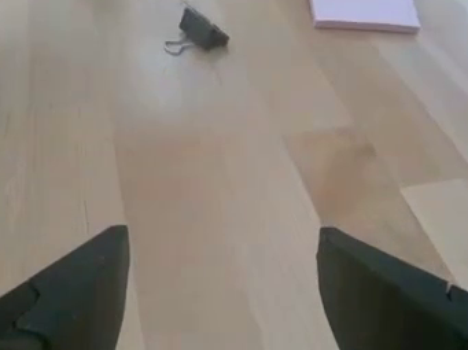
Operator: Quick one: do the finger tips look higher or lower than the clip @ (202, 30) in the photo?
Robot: Lower.
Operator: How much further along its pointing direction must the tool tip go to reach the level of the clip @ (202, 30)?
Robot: 22.0 cm.
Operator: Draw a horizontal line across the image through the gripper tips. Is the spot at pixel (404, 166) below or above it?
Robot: Above.
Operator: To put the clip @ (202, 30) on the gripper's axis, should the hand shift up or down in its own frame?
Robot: Up.
